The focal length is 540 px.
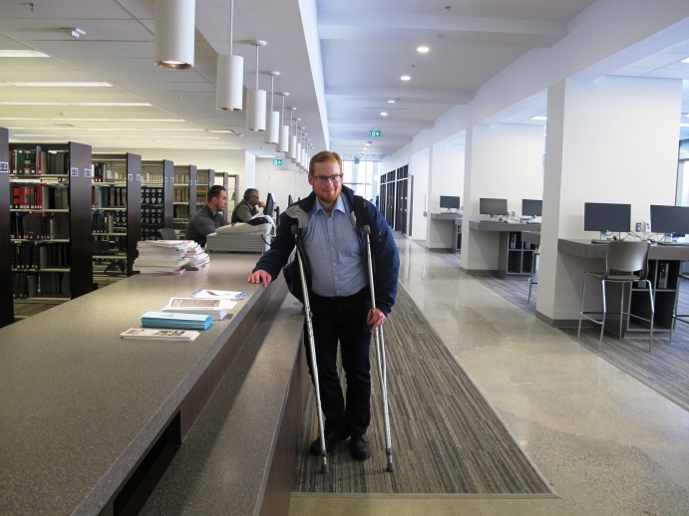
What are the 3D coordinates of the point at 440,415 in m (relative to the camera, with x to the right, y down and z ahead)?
(0.66, 1.09, 3.69)

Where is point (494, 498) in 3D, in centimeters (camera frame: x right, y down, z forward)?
(75, 121, 270)

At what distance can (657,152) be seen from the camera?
6219 millimetres

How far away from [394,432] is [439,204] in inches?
459

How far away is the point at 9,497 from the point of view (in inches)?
36.6

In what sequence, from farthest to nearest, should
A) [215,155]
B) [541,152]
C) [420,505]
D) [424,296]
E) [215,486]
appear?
[215,155], [541,152], [424,296], [420,505], [215,486]

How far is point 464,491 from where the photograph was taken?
275cm

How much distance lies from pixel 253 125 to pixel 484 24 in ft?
10.3

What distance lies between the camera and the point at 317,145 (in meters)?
16.5

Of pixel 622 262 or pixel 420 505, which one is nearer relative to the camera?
pixel 420 505

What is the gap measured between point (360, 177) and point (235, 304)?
29.1 m

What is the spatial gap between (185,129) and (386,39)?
7706 mm

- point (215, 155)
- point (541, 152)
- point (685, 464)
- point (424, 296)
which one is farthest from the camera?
point (215, 155)

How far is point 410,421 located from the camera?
11.7 ft

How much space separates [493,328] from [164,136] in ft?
38.3

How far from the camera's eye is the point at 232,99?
11.8 feet

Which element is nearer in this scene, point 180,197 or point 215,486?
point 215,486

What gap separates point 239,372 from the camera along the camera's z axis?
2.51 meters

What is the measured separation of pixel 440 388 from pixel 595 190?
347 centimetres

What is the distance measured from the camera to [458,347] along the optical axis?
5418 millimetres

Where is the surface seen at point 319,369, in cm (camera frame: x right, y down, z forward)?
(-14, 60, 292)

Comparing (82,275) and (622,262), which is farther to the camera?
(82,275)

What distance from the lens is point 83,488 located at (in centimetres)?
97
